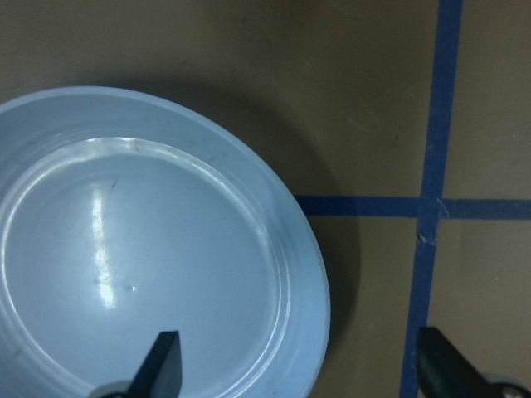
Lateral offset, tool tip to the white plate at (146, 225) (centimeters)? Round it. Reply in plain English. The sideways correction needed to align the end effector with the white plate is 7 centimeters to the left.
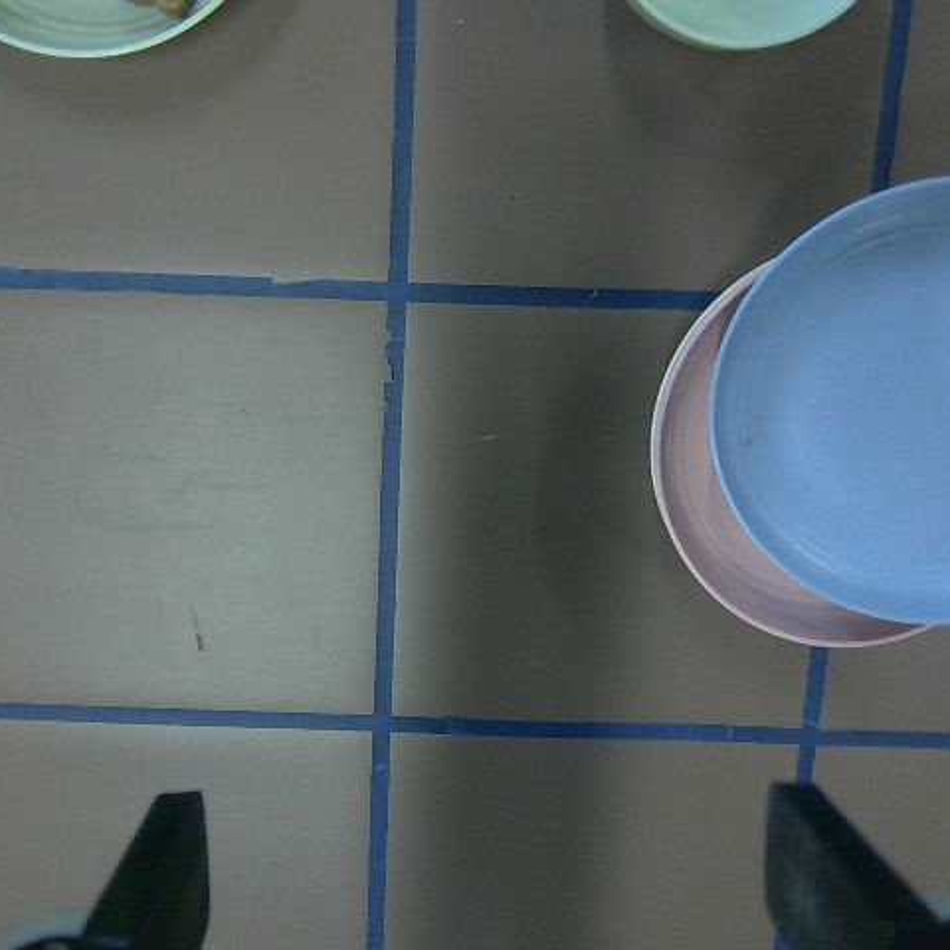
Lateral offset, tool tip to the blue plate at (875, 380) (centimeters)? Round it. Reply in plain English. The sideways correction needed to align the end effector with the blue plate at (875, 380) is 23 centimeters to the right.
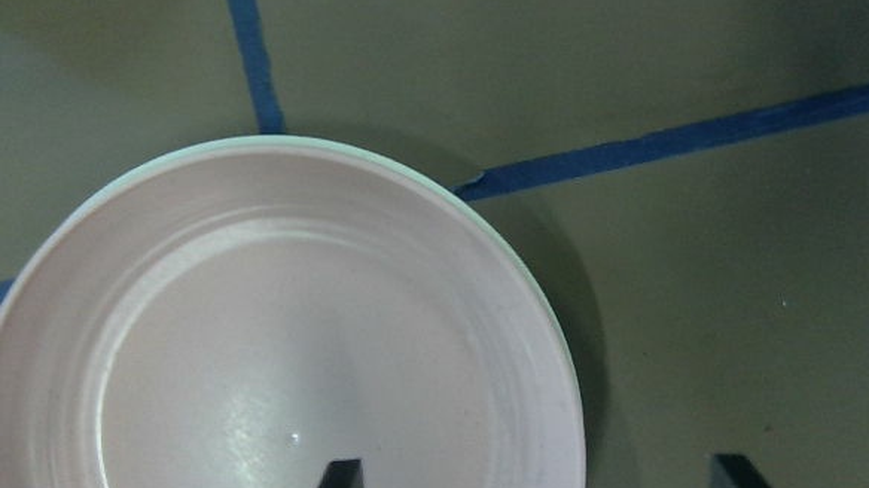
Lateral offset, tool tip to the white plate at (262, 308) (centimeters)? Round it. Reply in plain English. The sideways correction needed to align the end effector with the white plate is 10 centimeters to the left.
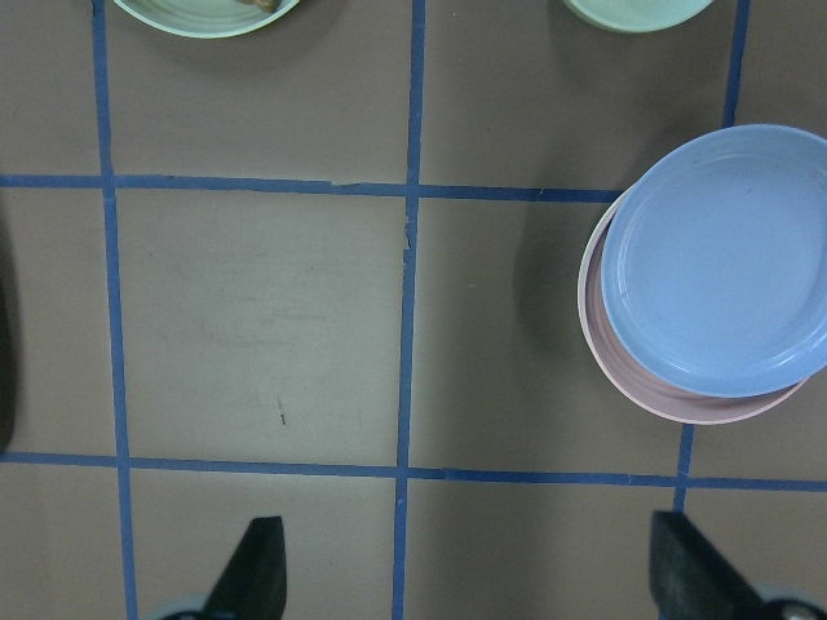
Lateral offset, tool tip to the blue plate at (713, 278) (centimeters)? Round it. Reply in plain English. The sideways correction needed to align the end effector with the blue plate is 22 centimeters to the right.
